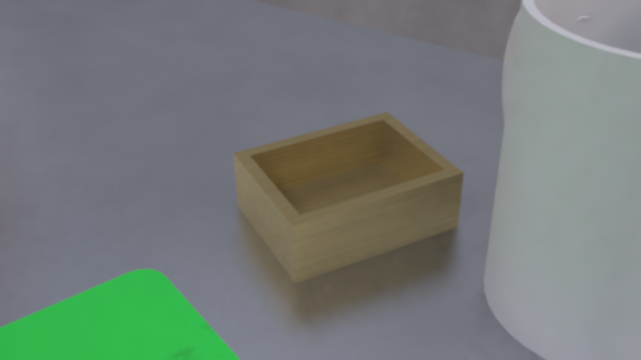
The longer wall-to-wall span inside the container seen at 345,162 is 6.0 centimetres.
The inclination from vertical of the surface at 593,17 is 0 degrees.
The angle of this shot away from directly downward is 57 degrees.
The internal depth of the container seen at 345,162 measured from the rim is 2.0 centimetres.
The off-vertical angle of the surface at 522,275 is 0 degrees.
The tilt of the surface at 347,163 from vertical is 0 degrees.
